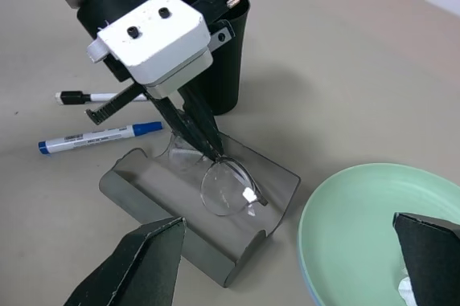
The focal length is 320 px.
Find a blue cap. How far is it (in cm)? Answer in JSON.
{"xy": [141, 128], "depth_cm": 33.1}
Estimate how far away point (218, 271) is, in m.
0.243
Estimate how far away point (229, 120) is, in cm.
35.7
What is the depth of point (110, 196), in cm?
27.6
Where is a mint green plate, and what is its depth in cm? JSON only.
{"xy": [349, 248], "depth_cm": 27.4}
